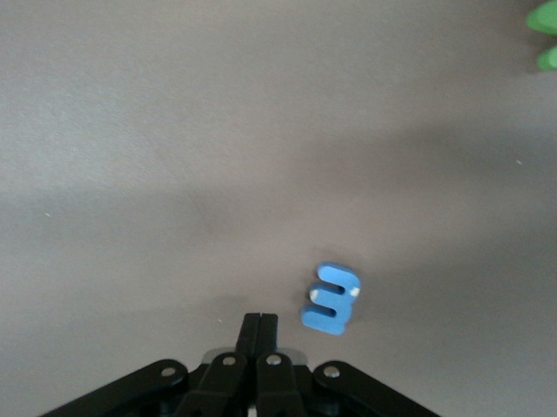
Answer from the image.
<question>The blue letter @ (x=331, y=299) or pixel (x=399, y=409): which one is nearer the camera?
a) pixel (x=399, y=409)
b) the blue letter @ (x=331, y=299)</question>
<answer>a</answer>
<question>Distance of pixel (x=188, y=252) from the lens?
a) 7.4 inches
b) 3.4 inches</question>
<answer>a</answer>
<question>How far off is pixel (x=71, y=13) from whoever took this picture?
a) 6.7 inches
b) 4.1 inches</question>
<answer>a</answer>
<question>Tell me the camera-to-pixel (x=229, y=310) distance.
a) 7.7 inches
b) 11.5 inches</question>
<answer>a</answer>
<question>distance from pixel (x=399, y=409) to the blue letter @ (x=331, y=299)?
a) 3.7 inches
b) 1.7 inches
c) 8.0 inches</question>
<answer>a</answer>
